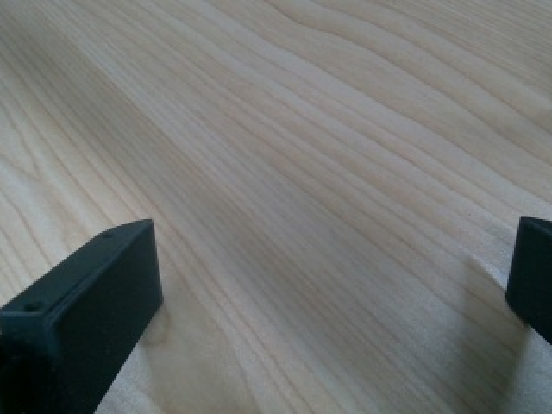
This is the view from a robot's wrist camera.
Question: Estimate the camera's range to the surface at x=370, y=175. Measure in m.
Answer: 0.112 metres

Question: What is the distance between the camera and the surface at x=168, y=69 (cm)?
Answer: 13.5 centimetres

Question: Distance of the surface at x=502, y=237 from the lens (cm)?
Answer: 10.1 centimetres

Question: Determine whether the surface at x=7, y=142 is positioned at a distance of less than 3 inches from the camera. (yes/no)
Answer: no

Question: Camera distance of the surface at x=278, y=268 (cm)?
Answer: 10.1 centimetres

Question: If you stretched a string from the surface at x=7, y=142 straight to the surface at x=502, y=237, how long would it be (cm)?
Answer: 15.2 centimetres

